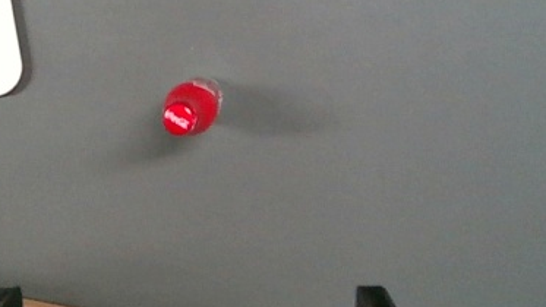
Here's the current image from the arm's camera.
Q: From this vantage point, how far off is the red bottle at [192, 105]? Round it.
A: 0.48 meters
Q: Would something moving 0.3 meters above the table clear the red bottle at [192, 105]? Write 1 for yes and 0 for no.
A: 1
